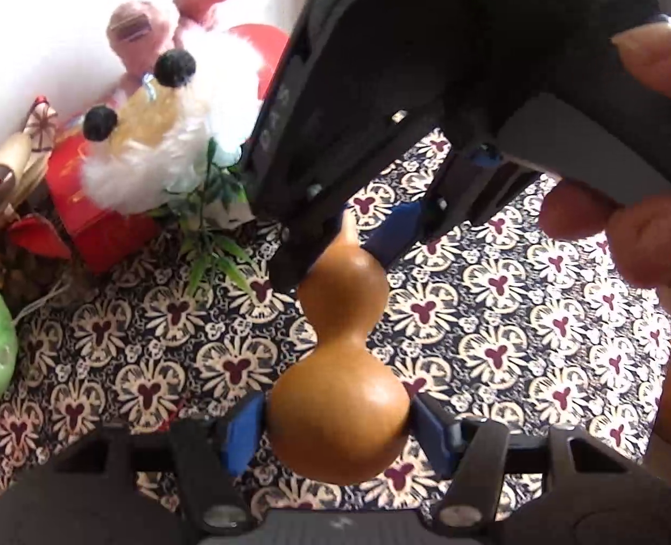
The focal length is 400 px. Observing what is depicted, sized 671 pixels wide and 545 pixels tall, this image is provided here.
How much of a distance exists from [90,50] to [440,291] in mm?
299

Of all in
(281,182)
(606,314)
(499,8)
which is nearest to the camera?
(499,8)

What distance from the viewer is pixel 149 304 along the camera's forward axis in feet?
0.703

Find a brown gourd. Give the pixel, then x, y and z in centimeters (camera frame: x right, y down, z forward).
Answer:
(338,391), at (0.1, 3.6, 11.8)

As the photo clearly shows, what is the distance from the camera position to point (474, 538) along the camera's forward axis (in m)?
0.051

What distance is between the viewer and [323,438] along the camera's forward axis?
0.113 m

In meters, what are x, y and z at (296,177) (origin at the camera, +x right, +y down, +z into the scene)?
(-0.010, -0.025, 0.104)

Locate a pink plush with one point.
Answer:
(145, 36)

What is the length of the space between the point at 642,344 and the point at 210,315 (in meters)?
0.288

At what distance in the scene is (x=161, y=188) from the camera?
0.578ft

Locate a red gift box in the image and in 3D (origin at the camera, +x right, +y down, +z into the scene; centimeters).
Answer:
(91,213), at (-13.2, -3.3, 18.8)

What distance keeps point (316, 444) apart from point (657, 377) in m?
0.253

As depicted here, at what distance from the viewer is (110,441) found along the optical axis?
7.8cm

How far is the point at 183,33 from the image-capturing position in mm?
201

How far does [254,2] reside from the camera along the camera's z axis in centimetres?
33.4

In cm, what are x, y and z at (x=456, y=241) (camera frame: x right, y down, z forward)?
(7.7, -2.0, 24.9)

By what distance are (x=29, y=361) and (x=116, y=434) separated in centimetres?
17.2

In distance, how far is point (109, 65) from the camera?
0.244 metres

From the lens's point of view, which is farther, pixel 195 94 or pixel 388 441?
pixel 195 94

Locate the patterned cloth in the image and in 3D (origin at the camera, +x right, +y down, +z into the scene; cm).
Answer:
(521, 332), at (11.1, 3.5, 22.1)

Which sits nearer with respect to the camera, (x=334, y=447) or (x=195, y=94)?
(x=334, y=447)
